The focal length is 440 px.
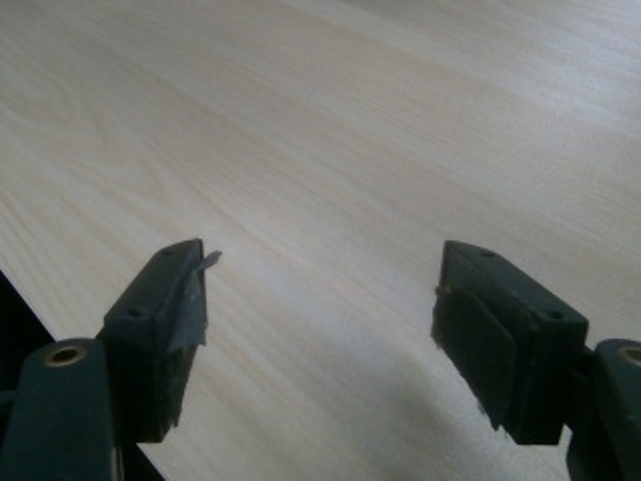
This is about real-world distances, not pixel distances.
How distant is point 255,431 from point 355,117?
0.130 m

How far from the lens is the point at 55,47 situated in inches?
9.17

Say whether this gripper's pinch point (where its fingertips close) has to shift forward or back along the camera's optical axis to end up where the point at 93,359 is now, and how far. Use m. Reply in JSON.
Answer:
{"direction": "back", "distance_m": 0.051}

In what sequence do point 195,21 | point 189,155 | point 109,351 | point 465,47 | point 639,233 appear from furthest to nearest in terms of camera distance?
point 195,21 > point 465,47 > point 189,155 > point 639,233 > point 109,351

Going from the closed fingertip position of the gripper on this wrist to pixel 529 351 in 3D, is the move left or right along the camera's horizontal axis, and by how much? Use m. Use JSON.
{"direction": "right", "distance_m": 0.034}

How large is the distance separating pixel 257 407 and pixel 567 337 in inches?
3.50

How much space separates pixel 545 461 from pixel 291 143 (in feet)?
0.448

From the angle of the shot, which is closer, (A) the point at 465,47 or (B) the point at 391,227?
(B) the point at 391,227

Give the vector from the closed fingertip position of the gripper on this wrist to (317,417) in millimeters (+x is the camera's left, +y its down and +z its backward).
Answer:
(0, 45, -14)

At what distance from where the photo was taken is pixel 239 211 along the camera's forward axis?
0.166 metres

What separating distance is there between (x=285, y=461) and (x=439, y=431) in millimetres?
44

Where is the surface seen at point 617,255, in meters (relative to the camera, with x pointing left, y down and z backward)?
(-0.096, 0.005, -0.149)

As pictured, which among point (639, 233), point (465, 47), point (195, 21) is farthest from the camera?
point (195, 21)

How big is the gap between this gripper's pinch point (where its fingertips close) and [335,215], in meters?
0.053

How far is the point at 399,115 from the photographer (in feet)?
0.613

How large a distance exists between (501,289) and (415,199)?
90 millimetres

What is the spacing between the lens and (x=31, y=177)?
0.597ft

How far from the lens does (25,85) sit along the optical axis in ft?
0.712

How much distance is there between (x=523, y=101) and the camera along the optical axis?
7.36 inches

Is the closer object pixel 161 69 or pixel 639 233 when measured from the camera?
pixel 639 233

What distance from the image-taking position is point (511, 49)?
20.4 centimetres

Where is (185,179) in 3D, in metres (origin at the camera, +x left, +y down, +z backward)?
(0.056, -0.025, -0.176)

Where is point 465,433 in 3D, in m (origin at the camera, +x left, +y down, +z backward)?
(-0.040, 0.053, -0.124)

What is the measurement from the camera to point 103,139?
0.627 ft

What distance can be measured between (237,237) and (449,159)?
87 millimetres

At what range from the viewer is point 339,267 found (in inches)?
5.96

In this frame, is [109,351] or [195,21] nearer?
[109,351]
